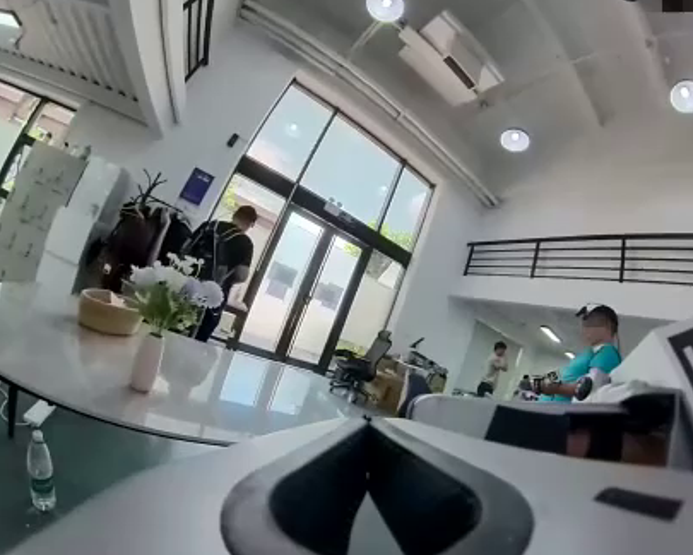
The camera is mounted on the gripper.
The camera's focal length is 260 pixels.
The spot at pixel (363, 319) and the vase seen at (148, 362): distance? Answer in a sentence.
The spot at pixel (363, 319) and the vase seen at (148, 362) are 4.37 m apart.
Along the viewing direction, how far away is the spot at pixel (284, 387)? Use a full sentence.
The distance between the camera and the spot at pixel (284, 387) comes out to 0.91 m.
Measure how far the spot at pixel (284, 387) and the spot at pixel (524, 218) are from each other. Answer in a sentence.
The segment joining the spot at pixel (284, 387) and the spot at pixel (524, 218) has a length of 5.62 m.
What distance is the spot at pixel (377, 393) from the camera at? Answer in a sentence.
The spot at pixel (377, 393) appears at a camera distance of 3.78 m.
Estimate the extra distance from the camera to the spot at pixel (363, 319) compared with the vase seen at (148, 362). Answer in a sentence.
The spot at pixel (363, 319) sits deeper in the scene than the vase seen at (148, 362), by 4.26 m.
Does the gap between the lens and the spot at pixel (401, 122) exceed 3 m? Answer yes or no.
yes
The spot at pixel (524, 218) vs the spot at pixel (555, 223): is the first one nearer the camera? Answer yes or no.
no
